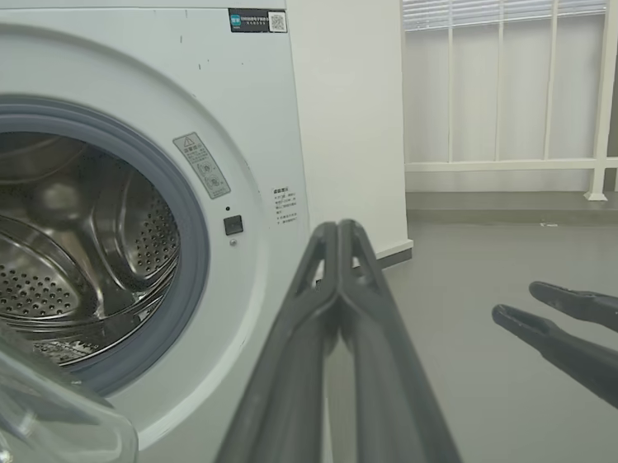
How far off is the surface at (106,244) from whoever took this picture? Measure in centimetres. around 81.6 centimetres
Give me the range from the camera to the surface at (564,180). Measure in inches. around 67.1 inches
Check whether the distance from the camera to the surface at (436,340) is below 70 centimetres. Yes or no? no
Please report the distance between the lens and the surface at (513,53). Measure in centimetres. around 160.2 centimetres
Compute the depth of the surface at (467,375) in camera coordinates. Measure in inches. around 34.5 inches
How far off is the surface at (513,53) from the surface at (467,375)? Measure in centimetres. around 139.5 centimetres
